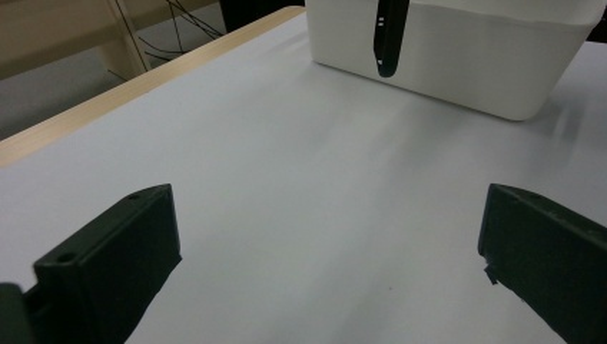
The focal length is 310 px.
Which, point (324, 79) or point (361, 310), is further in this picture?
point (324, 79)

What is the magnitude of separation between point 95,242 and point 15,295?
14 millimetres

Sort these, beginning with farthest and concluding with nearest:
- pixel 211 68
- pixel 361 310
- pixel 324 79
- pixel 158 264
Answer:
pixel 211 68 > pixel 324 79 > pixel 361 310 > pixel 158 264

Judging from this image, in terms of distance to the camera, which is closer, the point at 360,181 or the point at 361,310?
the point at 361,310

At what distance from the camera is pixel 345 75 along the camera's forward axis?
39.4cm

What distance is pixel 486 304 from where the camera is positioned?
188mm

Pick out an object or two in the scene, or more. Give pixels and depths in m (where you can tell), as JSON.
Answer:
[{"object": "case", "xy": [390, 35]}, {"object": "white bin", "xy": [464, 73], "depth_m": 0.302}]

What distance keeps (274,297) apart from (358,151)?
6.08 inches

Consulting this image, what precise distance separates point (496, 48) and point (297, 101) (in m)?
0.199

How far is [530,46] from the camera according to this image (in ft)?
0.840

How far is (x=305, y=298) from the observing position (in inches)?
7.70

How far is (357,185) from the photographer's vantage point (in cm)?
26.1

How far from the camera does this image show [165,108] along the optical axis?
359mm

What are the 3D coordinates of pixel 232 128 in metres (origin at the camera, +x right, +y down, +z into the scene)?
(-0.075, -0.046, 0.327)

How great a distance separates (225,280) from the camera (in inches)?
8.14

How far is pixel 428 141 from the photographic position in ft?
0.975

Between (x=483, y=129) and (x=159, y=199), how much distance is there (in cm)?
31.5

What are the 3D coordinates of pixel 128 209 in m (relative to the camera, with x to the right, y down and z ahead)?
(-0.042, 0.009, 0.074)
